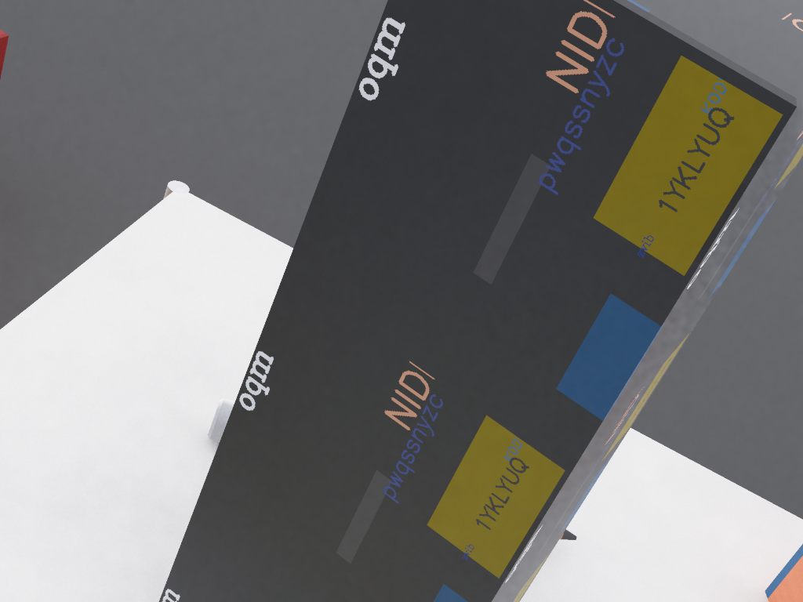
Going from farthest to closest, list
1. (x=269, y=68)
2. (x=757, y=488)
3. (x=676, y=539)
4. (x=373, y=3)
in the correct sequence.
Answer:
(x=373, y=3)
(x=269, y=68)
(x=757, y=488)
(x=676, y=539)

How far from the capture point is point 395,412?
0.242 metres

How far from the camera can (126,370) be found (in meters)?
0.404

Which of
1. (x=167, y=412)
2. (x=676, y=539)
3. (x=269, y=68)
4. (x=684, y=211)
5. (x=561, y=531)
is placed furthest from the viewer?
(x=269, y=68)

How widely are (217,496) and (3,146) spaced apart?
2.867 metres

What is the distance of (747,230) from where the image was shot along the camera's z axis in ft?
0.810

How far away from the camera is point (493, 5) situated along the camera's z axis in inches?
7.91

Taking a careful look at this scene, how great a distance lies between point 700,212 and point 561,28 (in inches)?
1.43

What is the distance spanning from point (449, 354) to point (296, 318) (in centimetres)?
3.4

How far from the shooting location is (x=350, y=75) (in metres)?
3.915

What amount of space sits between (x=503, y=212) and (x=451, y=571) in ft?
0.256

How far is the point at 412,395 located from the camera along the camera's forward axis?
0.238 metres

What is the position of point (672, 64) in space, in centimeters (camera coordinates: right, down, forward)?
(4.1, -3.6, 19.0)

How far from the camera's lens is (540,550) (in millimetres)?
285

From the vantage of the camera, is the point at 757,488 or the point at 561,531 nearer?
the point at 561,531

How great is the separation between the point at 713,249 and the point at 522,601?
0.683ft

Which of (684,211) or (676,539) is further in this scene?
(676,539)

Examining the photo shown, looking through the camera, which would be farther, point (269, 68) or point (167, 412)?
point (269, 68)

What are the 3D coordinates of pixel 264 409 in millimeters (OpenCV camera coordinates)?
(-28, 23, 259)

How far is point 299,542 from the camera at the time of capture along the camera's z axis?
10.57 inches

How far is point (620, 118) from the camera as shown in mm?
197

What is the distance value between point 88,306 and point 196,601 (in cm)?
15.6

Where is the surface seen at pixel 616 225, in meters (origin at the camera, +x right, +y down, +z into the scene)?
(0.035, -0.012, 0.204)
